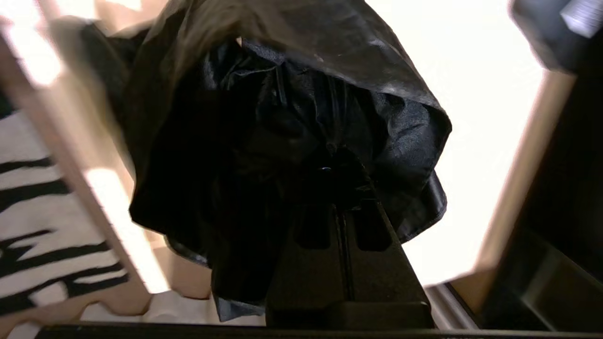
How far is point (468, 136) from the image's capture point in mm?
311

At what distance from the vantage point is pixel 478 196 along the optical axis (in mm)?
364

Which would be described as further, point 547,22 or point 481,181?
point 481,181

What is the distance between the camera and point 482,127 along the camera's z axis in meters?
0.31

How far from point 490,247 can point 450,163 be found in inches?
7.80

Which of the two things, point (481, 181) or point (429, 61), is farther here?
point (481, 181)

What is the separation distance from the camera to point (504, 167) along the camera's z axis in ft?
1.15

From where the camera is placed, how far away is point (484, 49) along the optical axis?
0.26 m

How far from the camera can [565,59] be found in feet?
0.84

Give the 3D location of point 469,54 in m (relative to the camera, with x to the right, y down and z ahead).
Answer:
(0.145, -0.100, 0.262)

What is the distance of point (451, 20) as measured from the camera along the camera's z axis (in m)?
0.24

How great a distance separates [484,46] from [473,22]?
27 millimetres

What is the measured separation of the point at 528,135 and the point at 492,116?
0.216 ft

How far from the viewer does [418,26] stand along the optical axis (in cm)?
23.9

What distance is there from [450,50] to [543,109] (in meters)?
0.15

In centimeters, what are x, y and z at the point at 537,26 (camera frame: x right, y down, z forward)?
(19.3, -11.7, 24.6)

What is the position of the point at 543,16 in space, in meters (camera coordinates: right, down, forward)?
(0.195, -0.123, 0.243)

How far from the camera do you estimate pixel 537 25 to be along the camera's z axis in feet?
0.81

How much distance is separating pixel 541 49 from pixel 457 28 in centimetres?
8.0
